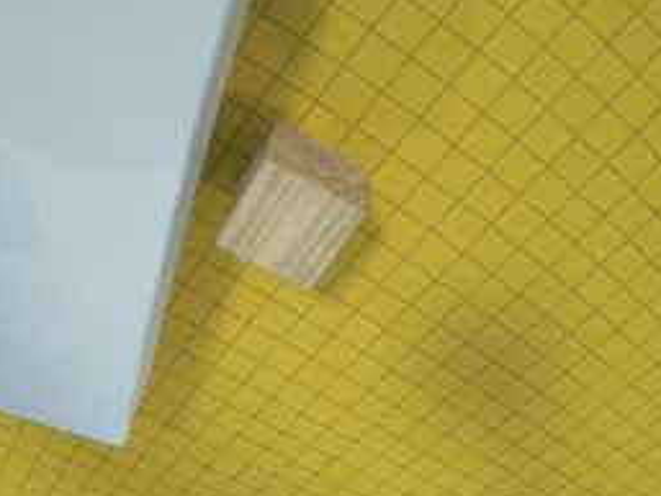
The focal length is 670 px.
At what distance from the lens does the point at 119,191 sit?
0.129 metres

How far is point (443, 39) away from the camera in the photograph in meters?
0.147

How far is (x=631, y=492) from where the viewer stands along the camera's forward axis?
225mm

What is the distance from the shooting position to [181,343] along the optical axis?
0.643 feet

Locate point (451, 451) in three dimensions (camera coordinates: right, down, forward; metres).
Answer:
(0.041, 0.067, 0.216)

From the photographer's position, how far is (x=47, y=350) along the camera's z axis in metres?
0.151

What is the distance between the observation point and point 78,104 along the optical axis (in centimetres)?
11.9

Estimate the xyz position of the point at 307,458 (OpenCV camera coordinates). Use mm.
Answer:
(-8, 72, 221)

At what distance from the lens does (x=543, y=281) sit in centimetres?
17.9

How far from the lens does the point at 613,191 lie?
0.537 ft
